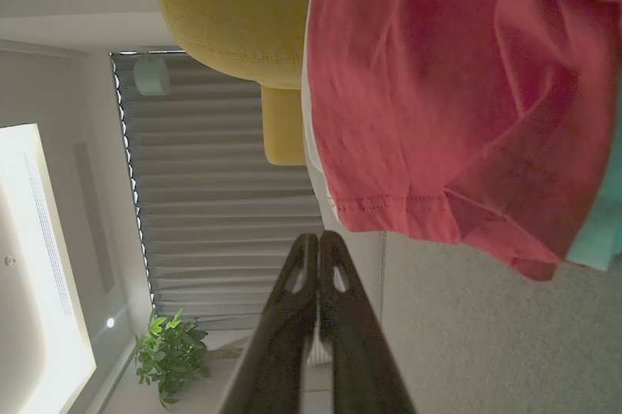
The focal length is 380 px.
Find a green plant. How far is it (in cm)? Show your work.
Location: (171, 358)
Edge pixels: (139, 380), (198, 326)
Size in pixels = √((198 − 139)² + (380 − 326)²) = 80 px
Actual size ≈ 70.1 cm
Depth = focal length × actual size / size in pixels = 380 × 70.1 / 80 = 333.0 cm
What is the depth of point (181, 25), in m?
0.51
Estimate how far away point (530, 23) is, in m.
0.11
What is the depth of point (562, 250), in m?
0.11
